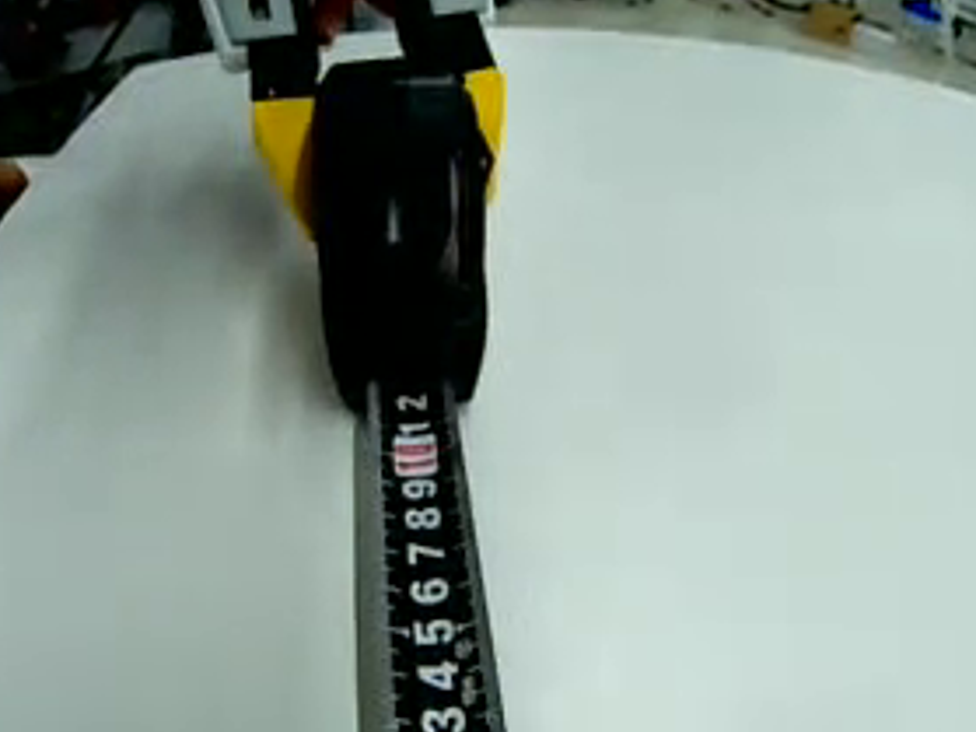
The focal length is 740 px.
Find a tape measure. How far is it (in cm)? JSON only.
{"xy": [432, 716], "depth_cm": 13.1}
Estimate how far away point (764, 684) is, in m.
0.15
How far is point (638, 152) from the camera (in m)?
0.33
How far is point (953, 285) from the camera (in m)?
0.27
